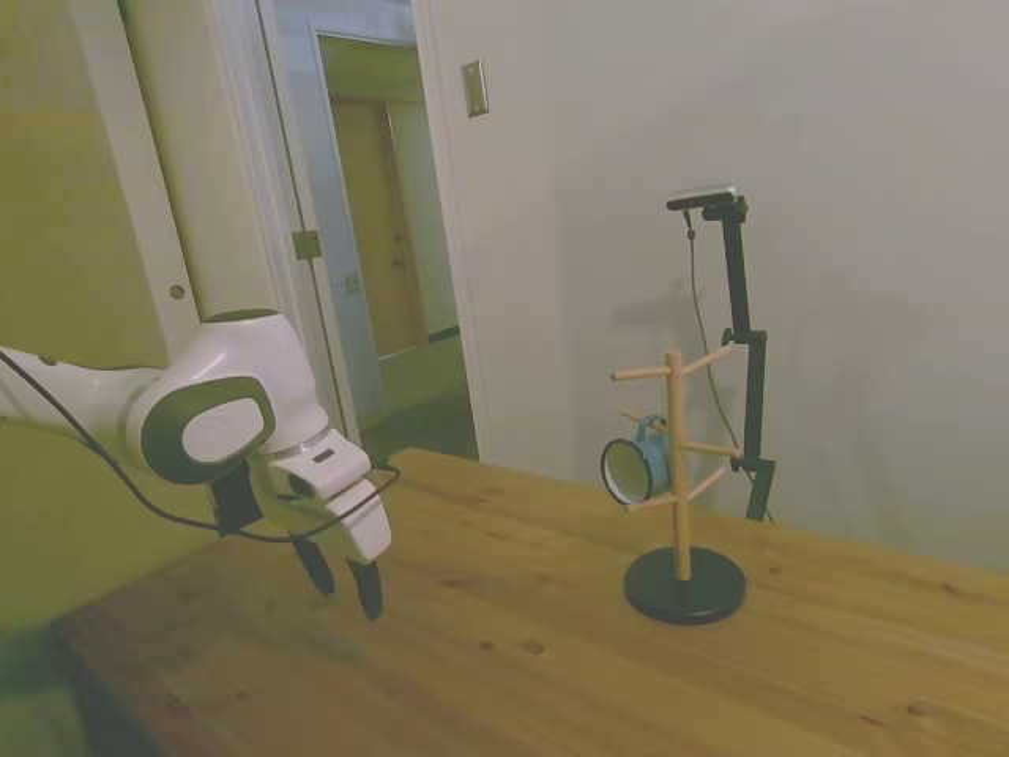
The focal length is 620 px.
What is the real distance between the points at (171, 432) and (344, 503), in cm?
16.3
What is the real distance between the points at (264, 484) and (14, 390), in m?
0.22
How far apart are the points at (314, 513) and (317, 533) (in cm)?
2.5
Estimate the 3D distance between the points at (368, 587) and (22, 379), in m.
0.37
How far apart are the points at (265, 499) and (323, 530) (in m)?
0.11
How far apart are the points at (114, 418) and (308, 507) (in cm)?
19.6
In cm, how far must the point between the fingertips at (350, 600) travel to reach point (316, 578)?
4.9
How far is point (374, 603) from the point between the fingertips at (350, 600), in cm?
5.2
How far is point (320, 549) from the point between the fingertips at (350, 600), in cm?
6.7
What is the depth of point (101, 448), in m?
0.56
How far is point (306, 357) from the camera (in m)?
0.61
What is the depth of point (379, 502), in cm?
60.7
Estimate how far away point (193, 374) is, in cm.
52.8
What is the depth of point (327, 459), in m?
0.60
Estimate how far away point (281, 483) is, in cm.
59.9
